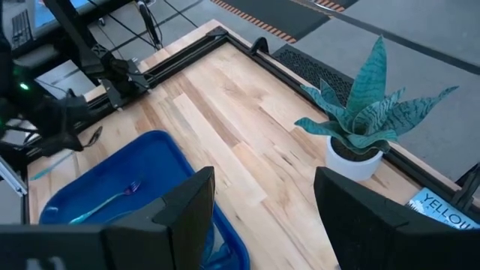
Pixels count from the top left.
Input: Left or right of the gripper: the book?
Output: right
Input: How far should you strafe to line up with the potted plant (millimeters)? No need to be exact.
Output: right 187 mm
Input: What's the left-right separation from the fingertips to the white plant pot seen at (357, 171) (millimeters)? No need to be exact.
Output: right 196 mm
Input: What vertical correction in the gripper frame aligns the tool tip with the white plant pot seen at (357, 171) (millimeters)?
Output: down 155 mm
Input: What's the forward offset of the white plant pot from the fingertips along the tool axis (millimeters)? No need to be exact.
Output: 296 mm
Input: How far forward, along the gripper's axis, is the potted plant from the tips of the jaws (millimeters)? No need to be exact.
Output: 273 mm
